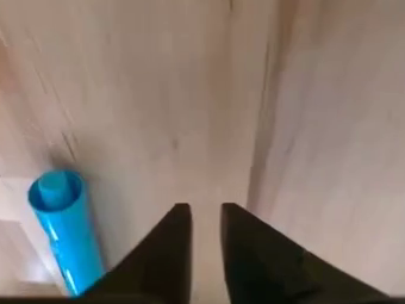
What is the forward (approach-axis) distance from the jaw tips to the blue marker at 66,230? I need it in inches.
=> 0.7in
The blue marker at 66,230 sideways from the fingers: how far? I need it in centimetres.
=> left: 4.7cm
